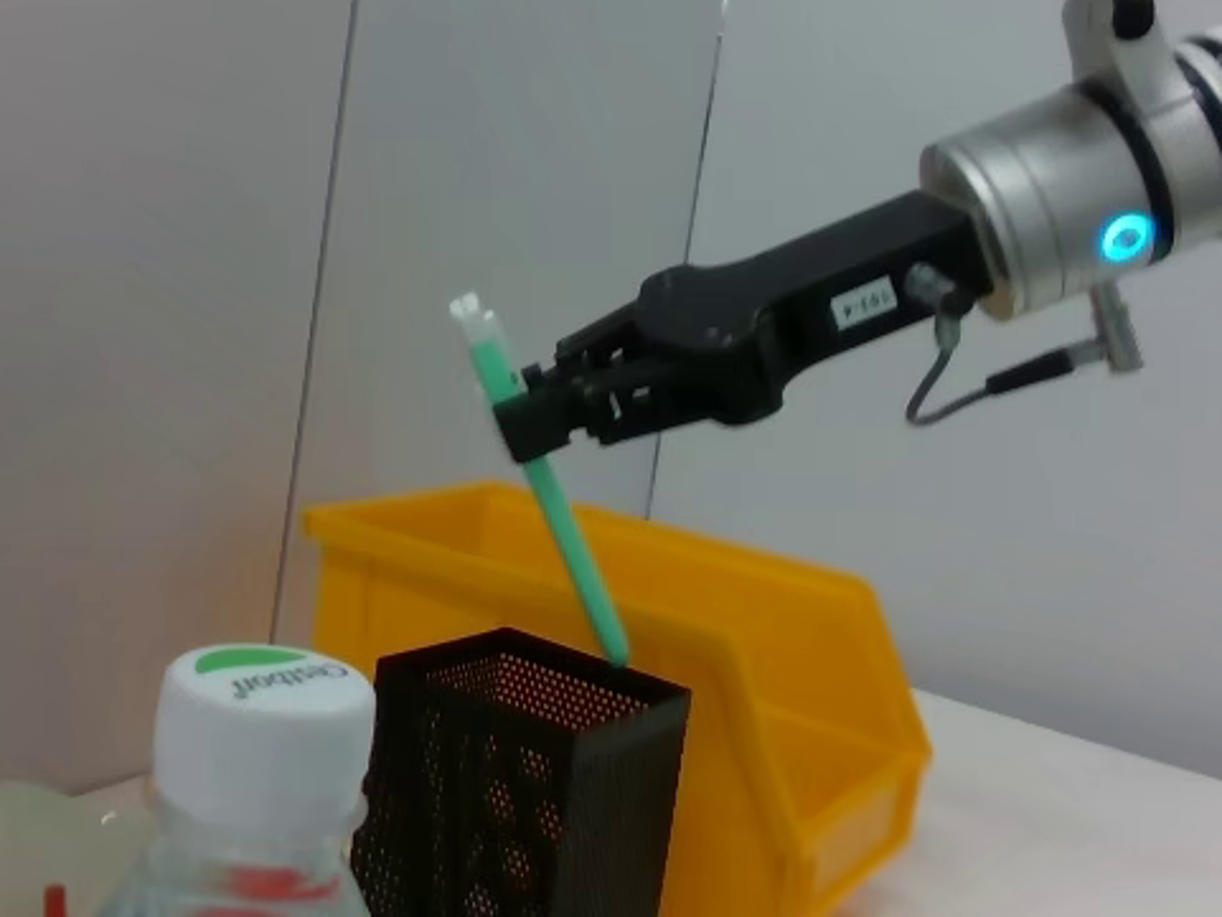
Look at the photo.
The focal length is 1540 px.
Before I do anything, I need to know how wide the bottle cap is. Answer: approximately 3.1 centimetres
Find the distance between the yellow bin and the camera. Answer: approximately 62.0 centimetres
